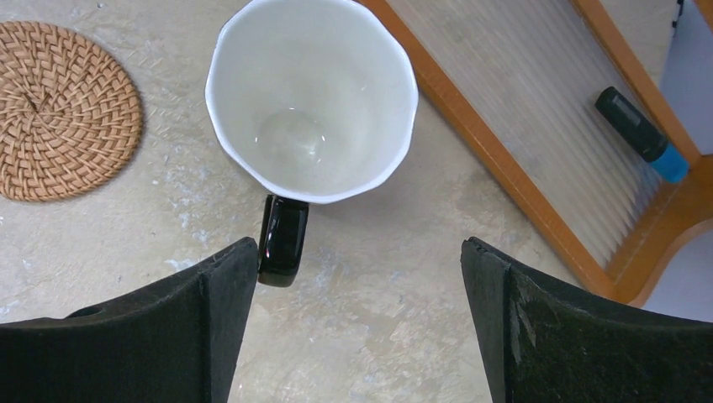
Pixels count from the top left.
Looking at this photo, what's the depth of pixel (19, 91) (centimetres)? 19.8
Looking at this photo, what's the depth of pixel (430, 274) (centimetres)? 27.8
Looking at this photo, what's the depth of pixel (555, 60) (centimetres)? 31.8
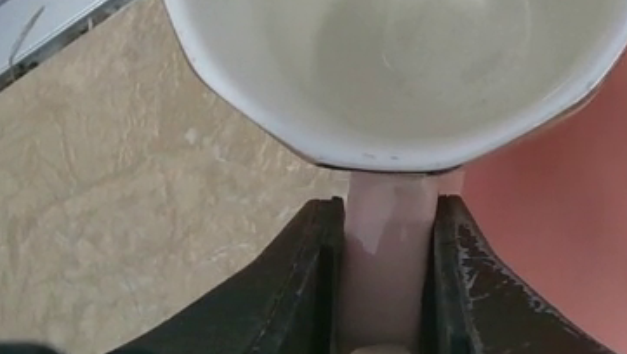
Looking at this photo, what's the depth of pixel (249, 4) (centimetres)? 13.9
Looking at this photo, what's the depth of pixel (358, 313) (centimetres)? 12.7
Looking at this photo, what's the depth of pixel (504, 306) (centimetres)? 8.9
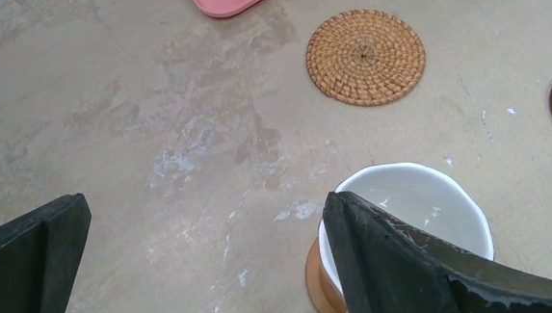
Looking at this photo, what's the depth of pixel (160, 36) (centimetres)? 43.1
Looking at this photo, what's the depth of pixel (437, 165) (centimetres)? 35.4
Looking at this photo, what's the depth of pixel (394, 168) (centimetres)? 23.2
